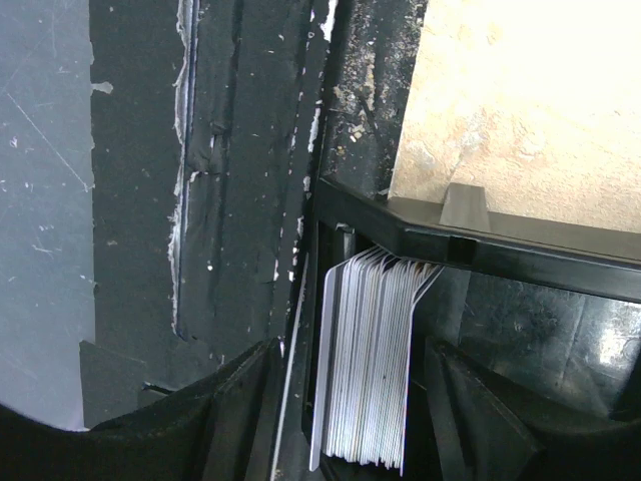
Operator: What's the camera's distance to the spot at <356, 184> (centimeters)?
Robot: 21.3 cm.
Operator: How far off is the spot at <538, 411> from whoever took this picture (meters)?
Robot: 0.072 m.
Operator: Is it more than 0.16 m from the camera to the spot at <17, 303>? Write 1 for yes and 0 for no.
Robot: 1
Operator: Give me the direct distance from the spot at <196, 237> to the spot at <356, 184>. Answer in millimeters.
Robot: 84 mm.
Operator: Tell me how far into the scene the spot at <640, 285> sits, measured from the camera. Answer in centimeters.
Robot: 9.5 cm.
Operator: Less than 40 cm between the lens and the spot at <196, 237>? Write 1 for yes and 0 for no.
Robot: 1
